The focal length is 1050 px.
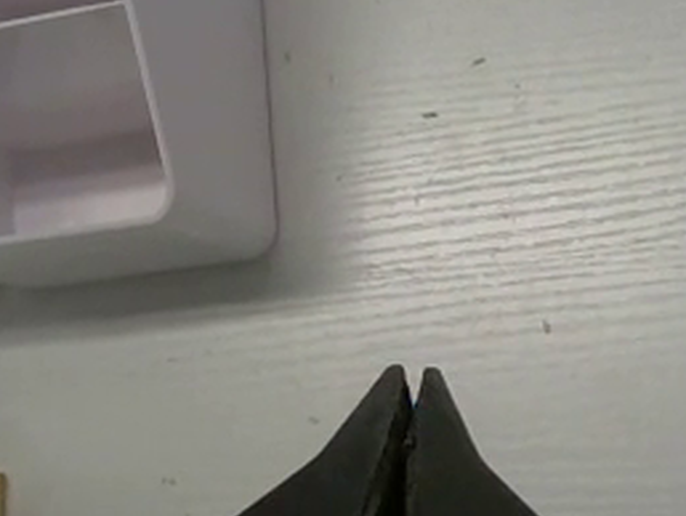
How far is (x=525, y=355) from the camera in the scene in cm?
29.9

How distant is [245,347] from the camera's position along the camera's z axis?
326 mm

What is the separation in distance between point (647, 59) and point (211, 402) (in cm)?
16.8

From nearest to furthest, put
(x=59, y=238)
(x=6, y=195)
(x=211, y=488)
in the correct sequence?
(x=59, y=238) < (x=211, y=488) < (x=6, y=195)

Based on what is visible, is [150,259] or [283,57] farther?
[283,57]

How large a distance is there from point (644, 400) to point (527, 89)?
0.098m

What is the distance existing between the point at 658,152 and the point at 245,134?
0.393ft

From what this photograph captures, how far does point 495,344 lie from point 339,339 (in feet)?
0.158

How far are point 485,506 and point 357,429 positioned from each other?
2.9 cm

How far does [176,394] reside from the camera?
33.1cm

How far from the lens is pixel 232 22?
311 millimetres

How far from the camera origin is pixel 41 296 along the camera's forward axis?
350 mm

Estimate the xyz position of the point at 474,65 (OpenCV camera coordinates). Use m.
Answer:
(0.040, -0.059, 0.316)

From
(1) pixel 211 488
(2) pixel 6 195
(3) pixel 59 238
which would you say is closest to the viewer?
(3) pixel 59 238

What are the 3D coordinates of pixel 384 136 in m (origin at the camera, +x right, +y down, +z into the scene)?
(0.013, -0.037, 0.322)

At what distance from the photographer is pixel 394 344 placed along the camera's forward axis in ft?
1.021

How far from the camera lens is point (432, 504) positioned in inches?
3.70

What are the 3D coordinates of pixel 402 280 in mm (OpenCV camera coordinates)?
(18, 7, 313)

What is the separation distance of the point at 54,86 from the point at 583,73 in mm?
151

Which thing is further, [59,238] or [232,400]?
[232,400]

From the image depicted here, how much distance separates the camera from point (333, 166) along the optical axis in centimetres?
32.6

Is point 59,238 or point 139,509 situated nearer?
point 59,238

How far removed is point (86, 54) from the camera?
27.5cm
